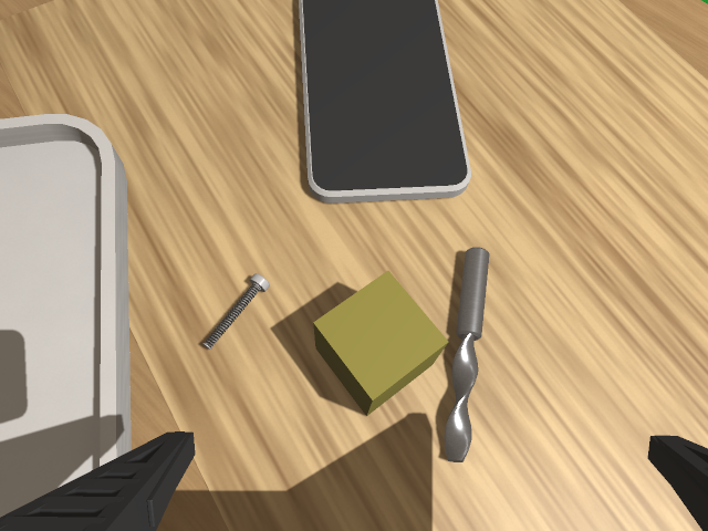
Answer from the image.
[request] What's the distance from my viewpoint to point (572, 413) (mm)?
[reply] 199
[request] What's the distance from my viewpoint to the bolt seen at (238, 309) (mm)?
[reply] 205
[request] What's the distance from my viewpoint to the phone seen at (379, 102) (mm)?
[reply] 244
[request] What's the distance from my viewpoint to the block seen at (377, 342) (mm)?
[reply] 175
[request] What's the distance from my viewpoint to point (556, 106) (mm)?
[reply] 257
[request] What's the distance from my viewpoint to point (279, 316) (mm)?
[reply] 210
